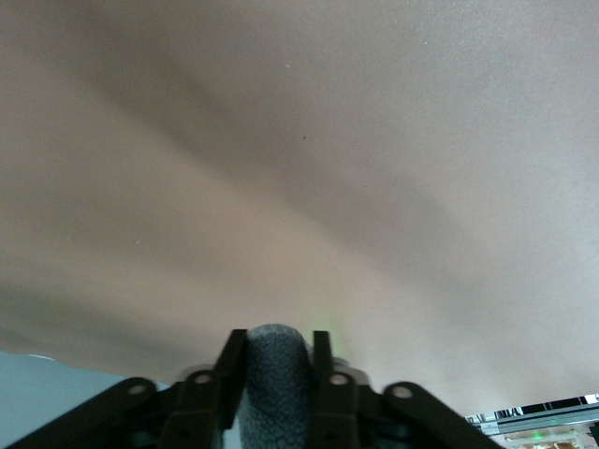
- Is the distance from the camera to the towel at (x=277, y=388) greater than the distance to the surface at (x=297, y=184)?
= no
- What's the depth of the surface at (x=219, y=398) in this frame (m)? A rough figure will do.
= 0.11
- Camera distance of the surface at (x=180, y=317) (m)? A rough figure will do.
= 0.52
- Estimate how far from the lens the surface at (x=384, y=270) is. Answer in m. A rough figure will do.
= 0.45
- Looking at this photo, what's the depth of the surface at (x=562, y=261) (m)? A rough figure will do.
= 0.45
